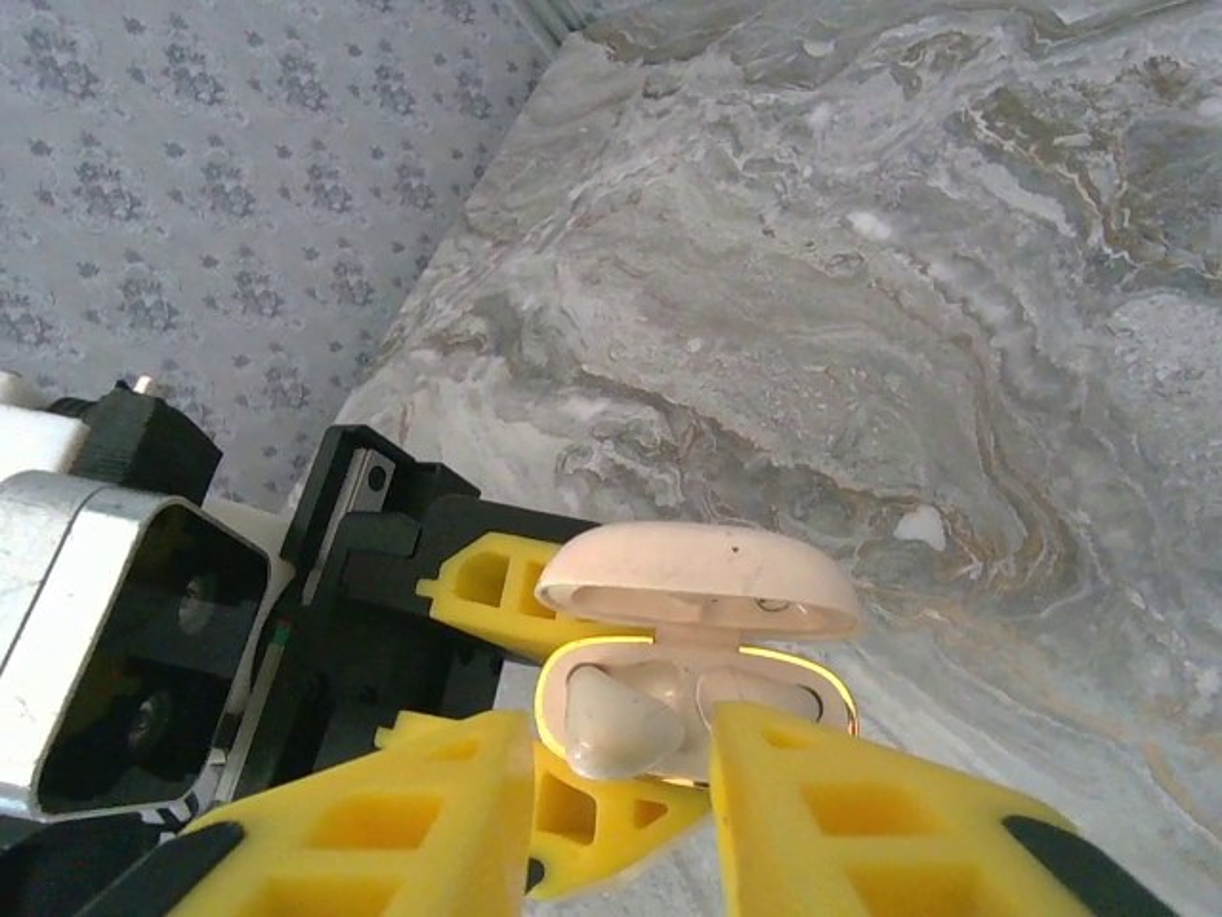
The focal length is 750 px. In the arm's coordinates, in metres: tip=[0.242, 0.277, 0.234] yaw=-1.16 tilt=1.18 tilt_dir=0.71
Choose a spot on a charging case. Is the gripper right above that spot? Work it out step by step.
Charging case: pixel (697, 583)
Going straight down, the gripper lands at: (1019, 899)
Gap right in the image ≈ 0.007 m, ignoring height (the point only appears left of the landing spot because of the viewpoint)
Gap up in the image ≈ 0.025 m
Image right, in the arm's axes = (cos(yaw), sin(yaw)) = (cos(-1.16), sin(-1.16)) = (0.399, -0.917)
Image up, in the arm's axes = (-sin(yaw), cos(yaw)) = (0.917, 0.399)
Move = gap right × image right + gap up × image up = 0.007 × (0.399, -0.917) + 0.025 × (0.917, 0.399) = (0.026, 0.004) m
Goal = tip + move = (0.242, 0.277) + (0.026, 0.004) = (0.268, 0.281) m
Length of the move = √(0.026² + 0.004²) = 0.026 m
Lined up (within 0.02 m)? 0.026 ≥ 0.02, so no
